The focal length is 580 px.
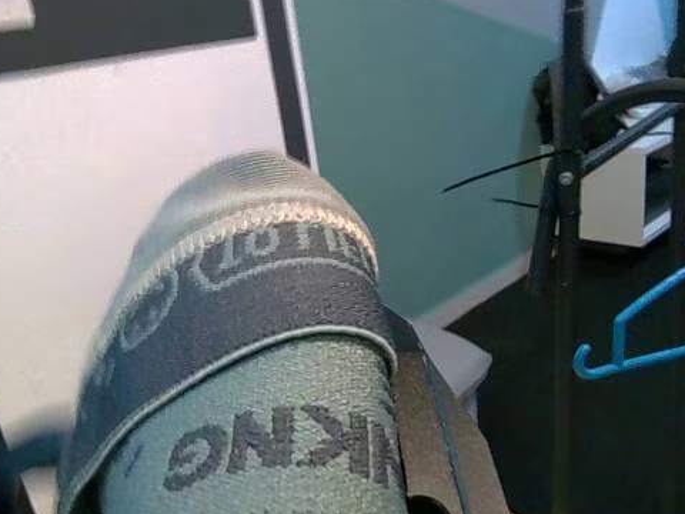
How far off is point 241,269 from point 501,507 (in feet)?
0.149

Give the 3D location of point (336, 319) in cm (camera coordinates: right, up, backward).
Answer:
(-0.1, -0.8, -7.4)

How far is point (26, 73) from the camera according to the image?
897 mm

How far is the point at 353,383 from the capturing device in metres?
0.066

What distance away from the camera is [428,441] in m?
0.070

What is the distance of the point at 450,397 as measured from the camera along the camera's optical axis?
0.077 m

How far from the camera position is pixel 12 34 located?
0.876 m

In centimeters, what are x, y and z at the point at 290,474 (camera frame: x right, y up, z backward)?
(-0.6, -2.5, -6.6)

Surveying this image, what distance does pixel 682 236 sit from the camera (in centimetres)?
91.7

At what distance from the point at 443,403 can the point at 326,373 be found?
0.018 metres

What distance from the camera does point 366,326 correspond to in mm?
74

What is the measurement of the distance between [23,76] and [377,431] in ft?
3.390

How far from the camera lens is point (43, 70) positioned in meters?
0.910

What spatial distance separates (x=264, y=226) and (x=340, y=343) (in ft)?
0.094

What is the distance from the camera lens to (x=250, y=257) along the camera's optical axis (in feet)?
0.279

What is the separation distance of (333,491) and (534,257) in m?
0.551

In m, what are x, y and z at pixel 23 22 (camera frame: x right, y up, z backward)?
(-0.516, 0.380, -0.882)
